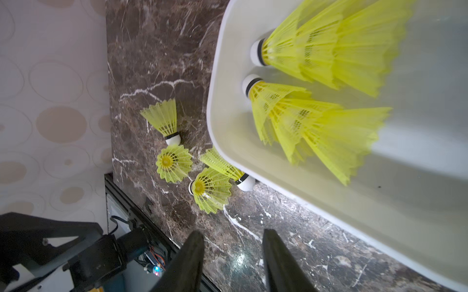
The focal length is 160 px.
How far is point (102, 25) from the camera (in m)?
0.498
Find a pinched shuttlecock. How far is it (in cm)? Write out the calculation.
Pixel: (174, 162)
Edges: (172, 182), (175, 145)
Size in pixels = √((175 − 172)² + (182 − 145)²) = 37 px
Real size ≈ 6.3 cm
Distance from the camera = focal length × real size / size in pixels = 160 × 6.3 / 37 = 27.2 cm
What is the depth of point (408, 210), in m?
0.140
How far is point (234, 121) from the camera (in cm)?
20.9
